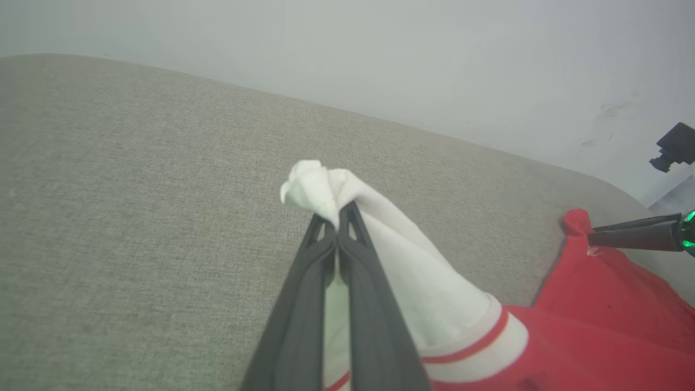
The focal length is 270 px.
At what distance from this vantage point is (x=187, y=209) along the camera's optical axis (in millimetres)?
176

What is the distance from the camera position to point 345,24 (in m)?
0.47

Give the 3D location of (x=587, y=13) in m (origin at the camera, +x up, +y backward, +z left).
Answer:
(0.339, -0.484, -0.473)

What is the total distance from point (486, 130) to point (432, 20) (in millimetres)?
293

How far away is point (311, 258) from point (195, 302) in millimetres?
104

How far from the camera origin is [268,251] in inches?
6.70

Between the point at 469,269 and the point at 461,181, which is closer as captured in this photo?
the point at 469,269

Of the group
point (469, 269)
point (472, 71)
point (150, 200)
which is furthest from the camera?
point (472, 71)

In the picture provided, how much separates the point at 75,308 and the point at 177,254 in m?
0.05

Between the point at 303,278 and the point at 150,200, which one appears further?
the point at 150,200

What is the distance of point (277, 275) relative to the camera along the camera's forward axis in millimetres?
161

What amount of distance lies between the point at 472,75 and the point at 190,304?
61.1cm

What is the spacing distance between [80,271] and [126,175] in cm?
7.5

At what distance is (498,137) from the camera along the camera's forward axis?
65.2 centimetres

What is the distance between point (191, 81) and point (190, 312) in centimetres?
30.1

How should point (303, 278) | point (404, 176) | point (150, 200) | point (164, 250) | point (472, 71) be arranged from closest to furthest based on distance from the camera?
point (303, 278), point (164, 250), point (150, 200), point (404, 176), point (472, 71)

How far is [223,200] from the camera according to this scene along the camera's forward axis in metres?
0.19

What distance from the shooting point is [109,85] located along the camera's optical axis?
270 millimetres

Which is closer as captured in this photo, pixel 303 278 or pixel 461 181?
pixel 303 278

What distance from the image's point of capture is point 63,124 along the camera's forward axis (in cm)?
20.5

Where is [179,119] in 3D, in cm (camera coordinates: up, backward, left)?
(6.5, -25.2, 15.9)

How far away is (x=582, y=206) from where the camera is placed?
368mm

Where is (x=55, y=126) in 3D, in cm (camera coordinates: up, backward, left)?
(4.8, -20.1, 23.2)
